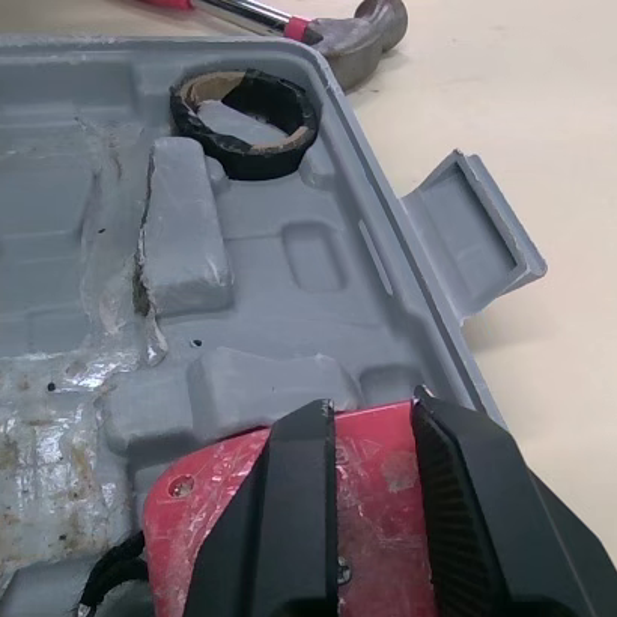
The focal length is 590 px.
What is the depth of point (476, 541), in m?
0.066
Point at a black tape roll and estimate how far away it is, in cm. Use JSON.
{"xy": [264, 97], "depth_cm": 18.5}
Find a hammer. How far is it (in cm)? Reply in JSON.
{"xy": [351, 44], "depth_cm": 20.7}
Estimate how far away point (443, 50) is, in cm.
23.9
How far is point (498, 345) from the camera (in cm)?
15.2
